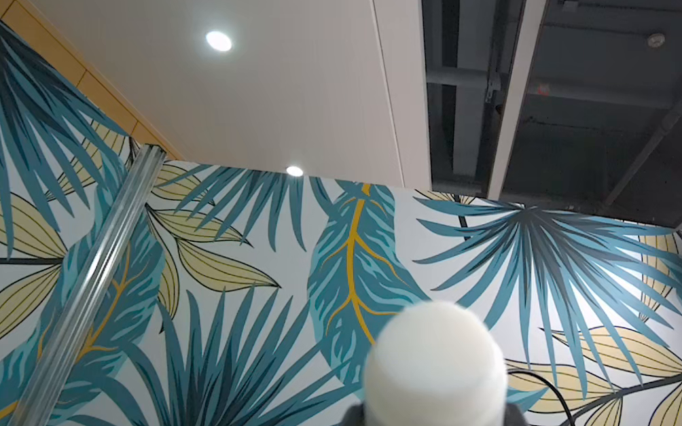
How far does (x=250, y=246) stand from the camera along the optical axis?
86.2 centimetres

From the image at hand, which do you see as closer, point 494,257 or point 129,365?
point 494,257

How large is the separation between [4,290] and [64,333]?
12.0cm

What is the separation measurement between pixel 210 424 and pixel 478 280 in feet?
1.498

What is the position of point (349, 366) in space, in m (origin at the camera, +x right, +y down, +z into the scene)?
(0.022, 0.221, 0.752)

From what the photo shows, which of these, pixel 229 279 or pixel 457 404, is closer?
pixel 457 404

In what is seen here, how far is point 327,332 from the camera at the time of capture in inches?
30.59

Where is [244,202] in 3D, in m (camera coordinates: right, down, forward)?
(-0.168, -0.023, 0.898)

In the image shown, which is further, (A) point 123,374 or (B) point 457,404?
(A) point 123,374

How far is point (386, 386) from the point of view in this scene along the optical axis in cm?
7.0

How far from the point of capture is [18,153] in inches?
29.36

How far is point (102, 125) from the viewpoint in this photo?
34.32 inches

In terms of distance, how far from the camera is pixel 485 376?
67 mm

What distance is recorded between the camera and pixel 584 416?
65.4cm

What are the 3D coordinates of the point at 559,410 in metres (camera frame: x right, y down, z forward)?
(0.329, 0.276, 0.664)

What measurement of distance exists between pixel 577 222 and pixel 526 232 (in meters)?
0.096

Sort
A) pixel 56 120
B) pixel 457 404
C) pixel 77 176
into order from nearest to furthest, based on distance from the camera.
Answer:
pixel 457 404, pixel 56 120, pixel 77 176

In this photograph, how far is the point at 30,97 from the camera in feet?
2.456

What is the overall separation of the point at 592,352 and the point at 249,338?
0.547m

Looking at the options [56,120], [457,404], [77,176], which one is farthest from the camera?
[77,176]

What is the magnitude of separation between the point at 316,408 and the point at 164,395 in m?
0.238

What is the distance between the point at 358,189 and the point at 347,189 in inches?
0.80

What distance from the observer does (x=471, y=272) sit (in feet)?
2.490
